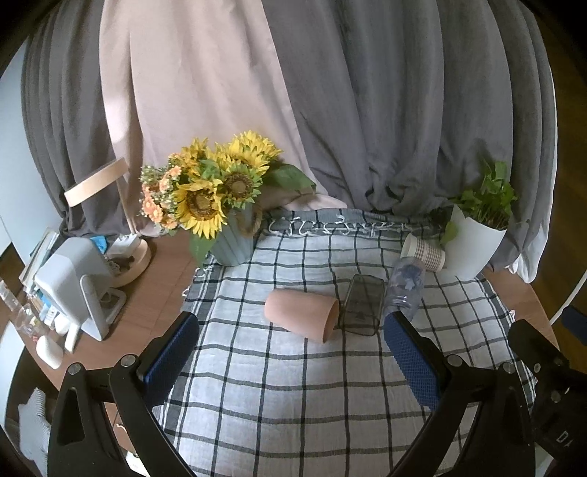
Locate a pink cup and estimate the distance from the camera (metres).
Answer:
[301, 315], 0.316 metres

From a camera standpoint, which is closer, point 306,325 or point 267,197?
point 306,325

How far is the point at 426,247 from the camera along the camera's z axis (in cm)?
41.0

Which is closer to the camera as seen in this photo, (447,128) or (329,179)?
(447,128)

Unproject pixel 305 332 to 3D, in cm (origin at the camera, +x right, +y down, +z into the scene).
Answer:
(2.1, 12.0, 31.3)

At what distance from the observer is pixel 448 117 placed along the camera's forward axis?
362 millimetres

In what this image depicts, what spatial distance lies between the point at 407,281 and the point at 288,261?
25.4 cm

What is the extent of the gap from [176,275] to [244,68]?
0.477 metres

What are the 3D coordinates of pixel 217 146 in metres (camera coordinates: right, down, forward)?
(-0.129, -0.178, 0.350)

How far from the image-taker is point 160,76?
320 mm

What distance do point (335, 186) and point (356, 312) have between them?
34.0 cm

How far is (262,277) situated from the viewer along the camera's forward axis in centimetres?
45.8

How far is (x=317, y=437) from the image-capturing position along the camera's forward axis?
220 millimetres

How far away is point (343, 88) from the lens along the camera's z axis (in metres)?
0.337

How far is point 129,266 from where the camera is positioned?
0.462 m

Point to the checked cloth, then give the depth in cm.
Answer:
[285, 385], 28.5 cm

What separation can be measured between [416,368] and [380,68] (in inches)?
19.05

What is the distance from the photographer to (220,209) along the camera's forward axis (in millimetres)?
302

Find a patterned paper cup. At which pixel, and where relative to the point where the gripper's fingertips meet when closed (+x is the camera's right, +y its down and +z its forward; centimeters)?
(421, 252), offset (26.8, -2.7, 27.8)

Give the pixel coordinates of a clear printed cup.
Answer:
[404, 290]

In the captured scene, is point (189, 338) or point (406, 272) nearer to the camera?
point (189, 338)

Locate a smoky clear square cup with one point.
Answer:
(361,303)
